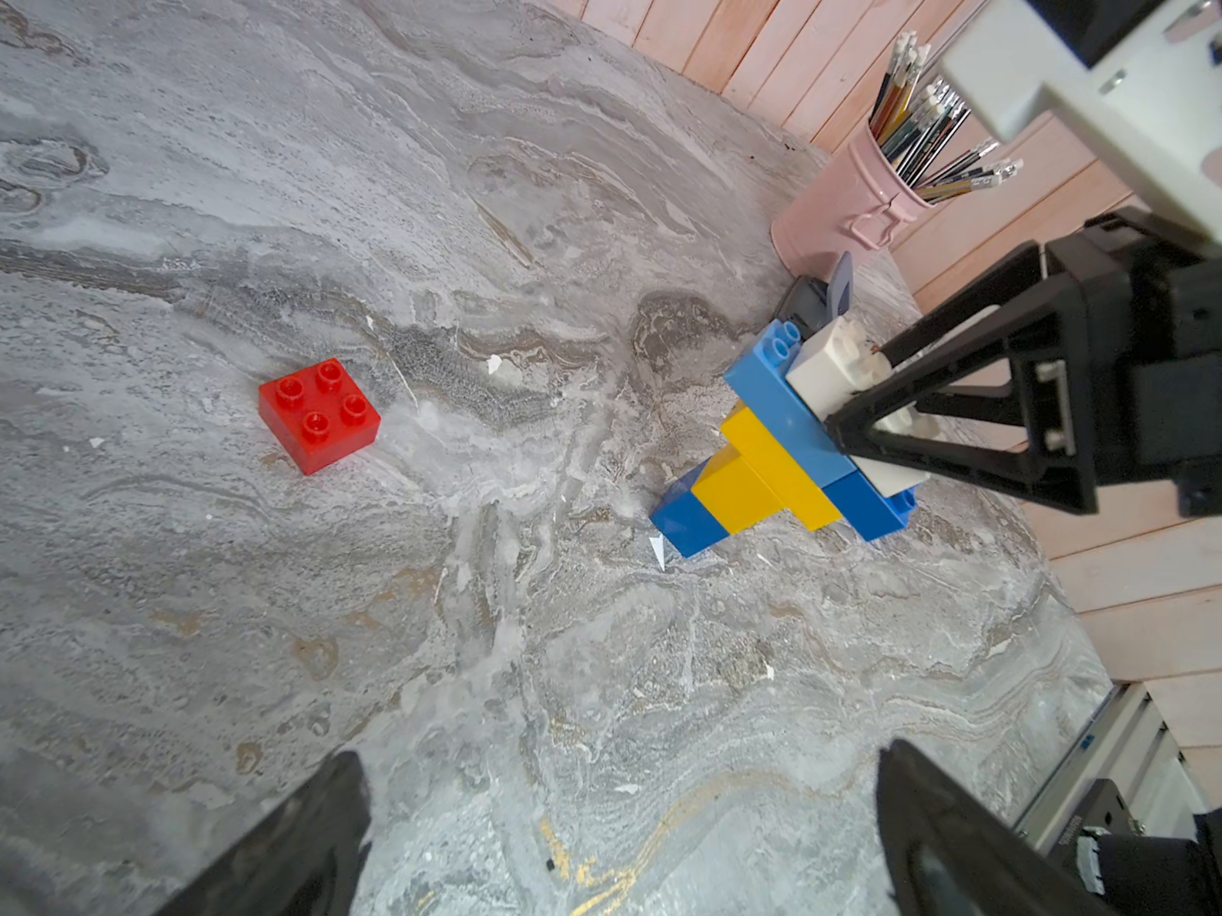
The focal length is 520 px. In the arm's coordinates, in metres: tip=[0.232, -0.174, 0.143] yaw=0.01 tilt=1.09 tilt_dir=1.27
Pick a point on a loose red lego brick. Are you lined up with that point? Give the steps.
Loose red lego brick: at (317, 412)
Where the gripper would land if lowered straight down: (443, 783)
Error right in the picture: about -0.074 m
Error up in the picture: about 0.115 m
Picture right, in the arm's axes = (cos(yaw), sin(yaw)) = (cos(0.01), sin(0.01)) = (1.000, 0.010)
Picture up, in the arm's axes = (-sin(yaw), cos(yaw)) = (-0.010, 1.000)
Move = error right * picture right + error up * picture up = -0.074 * (1.000, 0.010) + 0.115 * (-0.010, 1.000) = (-0.075, 0.114) m
Target = tip + move = (0.232, -0.174) + (-0.075, 0.114) = (0.157, -0.060) m
Distance to move = sqrt((-0.075)^2 + 0.114^2) = 0.136 m
Lined up (within 0.02 m)? 0.136 >= 0.02, so no
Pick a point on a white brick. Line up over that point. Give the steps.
White brick: at (825, 373)
Where the gripper would land if lowered straight down: (443, 783)
Error right in the picture: about 0.087 m
Error up in the picture: about 0.123 m
Picture right, in the arm's axes = (cos(yaw), sin(yaw)) = (cos(0.01), sin(0.01)) = (1.000, 0.010)
Picture up, in the arm's axes = (-sin(yaw), cos(yaw)) = (-0.010, 1.000)
Move = error right * picture right + error up * picture up = 0.087 * (1.000, 0.010) + 0.123 * (-0.010, 1.000) = (0.086, 0.124) m
Target = tip + move = (0.232, -0.174) + (0.086, 0.124) = (0.318, -0.050) m
Distance to move = sqrt(0.086^2 + 0.124^2) = 0.151 m
Lined up already (within 0.02 m)? 0.151 >= 0.02, so no
